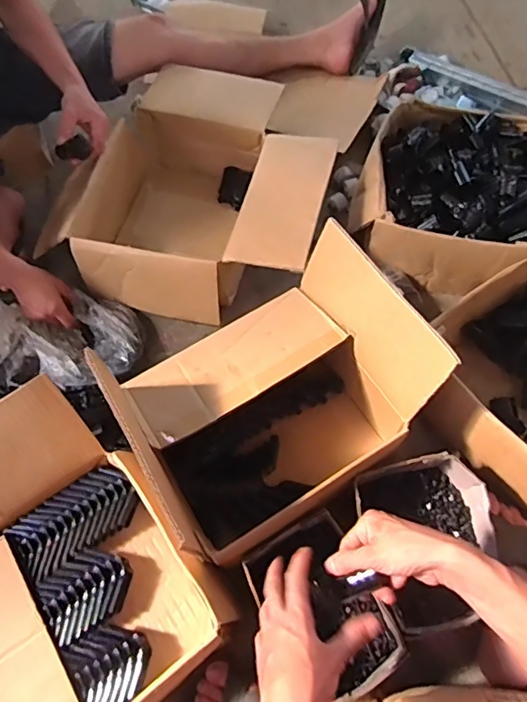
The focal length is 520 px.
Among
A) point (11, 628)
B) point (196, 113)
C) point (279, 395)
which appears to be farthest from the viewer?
point (196, 113)

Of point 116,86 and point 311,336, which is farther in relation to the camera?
point 116,86

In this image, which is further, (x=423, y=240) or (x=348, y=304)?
(x=423, y=240)

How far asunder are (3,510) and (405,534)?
1.653 feet

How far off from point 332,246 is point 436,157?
13.79 inches

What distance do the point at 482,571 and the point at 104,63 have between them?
106.1 centimetres

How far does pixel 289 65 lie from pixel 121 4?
22.54 inches

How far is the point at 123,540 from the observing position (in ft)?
2.315

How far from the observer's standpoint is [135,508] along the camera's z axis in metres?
0.717

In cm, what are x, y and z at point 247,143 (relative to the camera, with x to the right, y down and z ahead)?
(-3.2, -40.0, 100.4)

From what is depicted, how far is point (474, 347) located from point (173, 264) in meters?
0.514

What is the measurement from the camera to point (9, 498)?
2.210 feet

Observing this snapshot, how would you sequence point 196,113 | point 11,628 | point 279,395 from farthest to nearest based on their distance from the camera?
point 196,113
point 279,395
point 11,628

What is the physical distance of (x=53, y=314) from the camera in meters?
0.899

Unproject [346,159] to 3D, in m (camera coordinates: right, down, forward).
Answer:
(0.172, -0.394, 1.073)

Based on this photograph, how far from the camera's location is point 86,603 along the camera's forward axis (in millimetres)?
652

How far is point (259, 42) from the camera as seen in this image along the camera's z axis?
44.06 inches

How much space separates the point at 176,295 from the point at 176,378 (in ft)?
0.729

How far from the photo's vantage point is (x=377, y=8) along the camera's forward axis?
1125 millimetres

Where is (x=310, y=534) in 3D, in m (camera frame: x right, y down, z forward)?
(0.062, 0.243, 0.688)

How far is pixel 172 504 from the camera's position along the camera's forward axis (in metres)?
0.566

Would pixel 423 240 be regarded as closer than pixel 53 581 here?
No

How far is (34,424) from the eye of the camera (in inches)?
26.34
